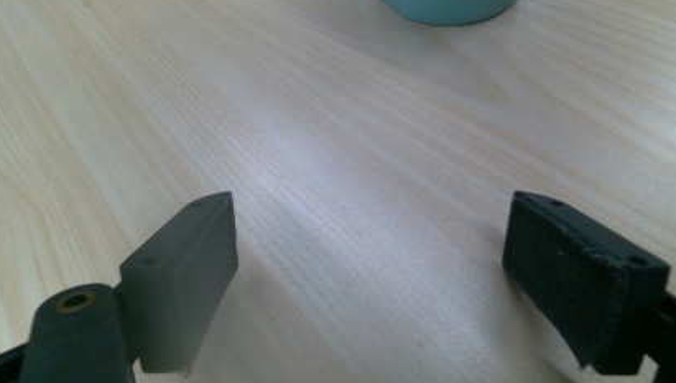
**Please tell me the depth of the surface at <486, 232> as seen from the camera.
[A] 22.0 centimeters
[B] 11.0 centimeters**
B

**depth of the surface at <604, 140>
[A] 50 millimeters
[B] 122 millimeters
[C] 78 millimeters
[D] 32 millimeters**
B

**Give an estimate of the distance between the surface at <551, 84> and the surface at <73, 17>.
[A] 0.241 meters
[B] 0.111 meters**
A

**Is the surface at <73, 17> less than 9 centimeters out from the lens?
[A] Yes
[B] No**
B

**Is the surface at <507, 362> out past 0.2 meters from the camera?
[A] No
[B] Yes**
A

